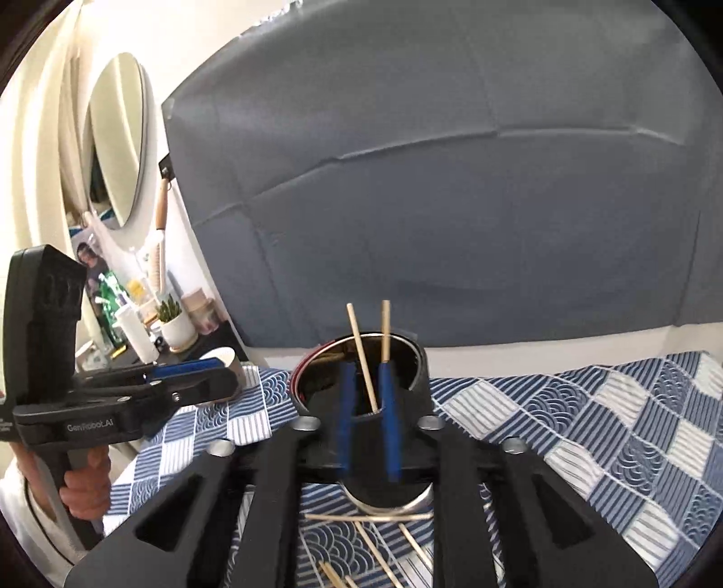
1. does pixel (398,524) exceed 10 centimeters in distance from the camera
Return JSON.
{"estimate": true}
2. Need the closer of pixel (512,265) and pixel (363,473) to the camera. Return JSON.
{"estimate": "pixel (363,473)"}
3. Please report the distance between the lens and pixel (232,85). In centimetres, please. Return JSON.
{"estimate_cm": 32.6}
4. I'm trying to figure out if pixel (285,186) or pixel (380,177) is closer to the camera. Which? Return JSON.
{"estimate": "pixel (380,177)"}
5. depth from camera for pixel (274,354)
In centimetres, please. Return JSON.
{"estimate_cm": 60.1}
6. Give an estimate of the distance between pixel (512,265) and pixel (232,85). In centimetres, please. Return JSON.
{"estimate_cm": 52.4}
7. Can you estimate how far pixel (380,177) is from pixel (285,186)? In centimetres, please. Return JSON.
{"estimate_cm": 15.0}
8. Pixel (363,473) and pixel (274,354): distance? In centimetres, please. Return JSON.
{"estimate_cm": 45.8}
